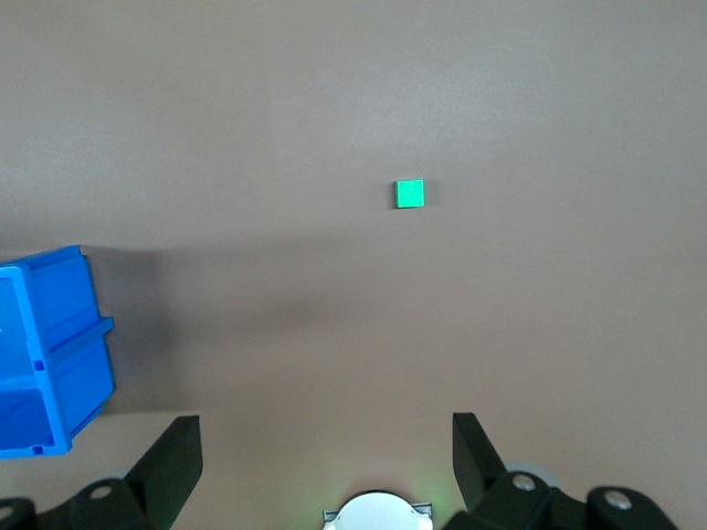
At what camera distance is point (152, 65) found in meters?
0.577

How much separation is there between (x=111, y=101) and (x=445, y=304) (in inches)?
22.00

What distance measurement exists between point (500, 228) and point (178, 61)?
1.661 ft

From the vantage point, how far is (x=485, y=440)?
0.129 meters

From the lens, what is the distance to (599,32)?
0.562 meters

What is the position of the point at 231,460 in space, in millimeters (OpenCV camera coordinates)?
(-209, 326, 713)

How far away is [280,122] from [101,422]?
56.6 cm

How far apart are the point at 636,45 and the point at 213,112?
1.896ft

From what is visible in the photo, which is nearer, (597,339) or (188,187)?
(188,187)

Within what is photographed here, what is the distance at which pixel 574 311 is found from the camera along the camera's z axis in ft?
2.130

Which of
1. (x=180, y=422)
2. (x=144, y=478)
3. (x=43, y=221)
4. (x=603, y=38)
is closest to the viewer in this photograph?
(x=144, y=478)

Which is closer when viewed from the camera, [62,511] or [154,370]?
[62,511]

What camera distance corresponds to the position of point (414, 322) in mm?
655

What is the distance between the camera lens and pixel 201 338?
2.179 feet

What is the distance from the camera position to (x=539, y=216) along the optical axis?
61.8 centimetres

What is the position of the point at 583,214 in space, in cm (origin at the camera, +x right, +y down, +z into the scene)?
(33.0, -7.5, 61.6)

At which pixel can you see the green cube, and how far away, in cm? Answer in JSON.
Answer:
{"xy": [409, 193], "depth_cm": 58.2}

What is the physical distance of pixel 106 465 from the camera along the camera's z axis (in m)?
0.717
